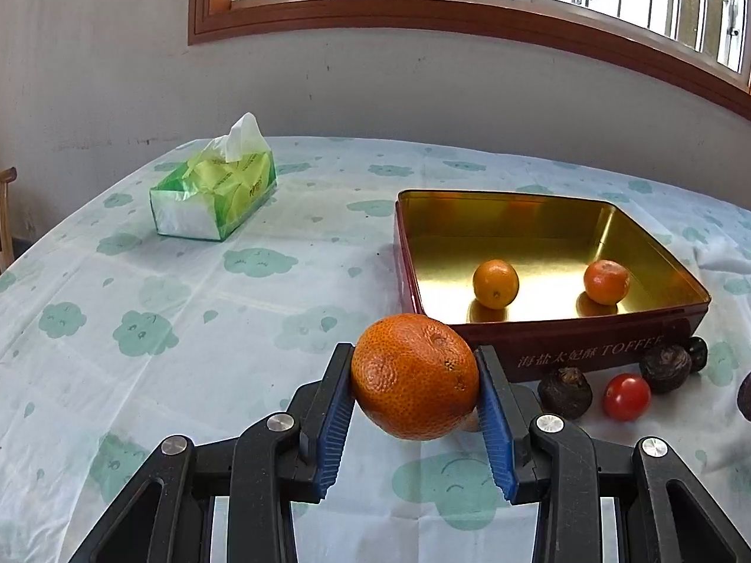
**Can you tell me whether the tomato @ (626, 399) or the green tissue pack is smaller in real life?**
the tomato

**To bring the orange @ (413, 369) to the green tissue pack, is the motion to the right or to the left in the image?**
left

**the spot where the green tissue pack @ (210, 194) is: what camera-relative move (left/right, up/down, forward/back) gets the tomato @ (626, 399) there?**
left: 0.317 m, up: 0.144 m, forward: 0.124 m

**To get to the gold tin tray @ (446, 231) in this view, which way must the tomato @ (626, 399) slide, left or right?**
left

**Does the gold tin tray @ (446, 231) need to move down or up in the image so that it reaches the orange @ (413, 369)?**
down

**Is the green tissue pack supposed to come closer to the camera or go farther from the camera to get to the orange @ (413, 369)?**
closer

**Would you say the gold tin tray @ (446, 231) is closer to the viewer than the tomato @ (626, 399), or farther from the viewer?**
farther

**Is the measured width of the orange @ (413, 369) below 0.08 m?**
yes

